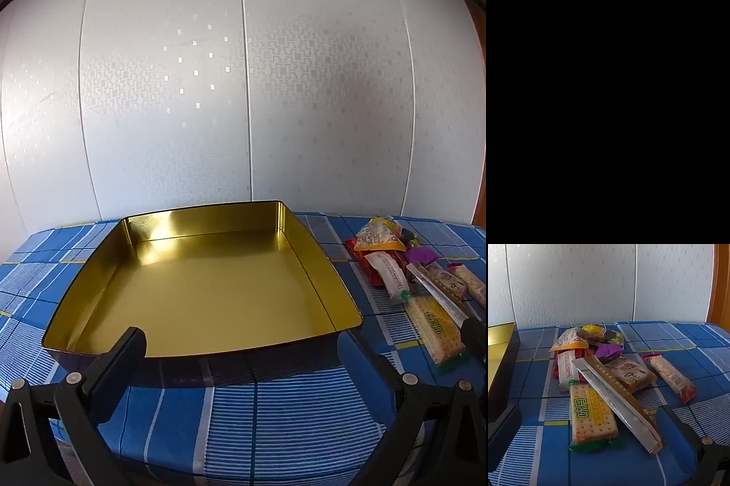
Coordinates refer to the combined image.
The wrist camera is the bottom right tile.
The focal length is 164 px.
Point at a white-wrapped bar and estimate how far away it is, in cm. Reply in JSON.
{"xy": [566, 373], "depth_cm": 25.9}
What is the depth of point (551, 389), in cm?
25.4
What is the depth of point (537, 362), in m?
0.320
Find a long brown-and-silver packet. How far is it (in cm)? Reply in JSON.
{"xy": [618, 402], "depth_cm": 19.5}
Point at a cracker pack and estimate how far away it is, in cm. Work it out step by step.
Position in the image: (593, 418)
Edge pixels: (571, 414), (612, 412)
Size in the image = √((612 - 571)² + (414 - 412)²) = 41 px
True size ≈ 5.0 cm
Depth = focal length · true size / size in the image = 164 · 5.0 / 41 = 20.0 cm
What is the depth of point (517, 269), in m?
0.404
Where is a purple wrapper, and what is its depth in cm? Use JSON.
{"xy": [607, 350], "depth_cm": 28.9}
